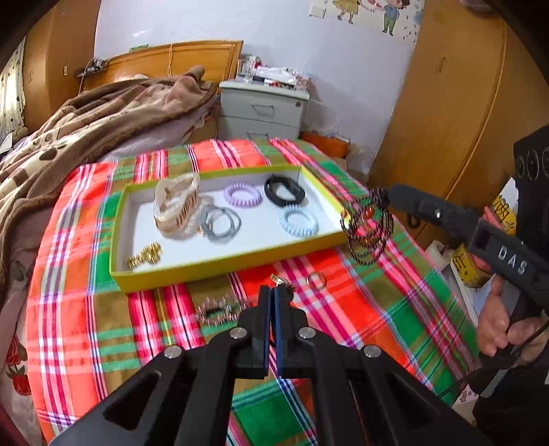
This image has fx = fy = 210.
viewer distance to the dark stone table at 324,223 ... Not in frame.
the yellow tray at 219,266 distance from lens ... 19.3 cm.
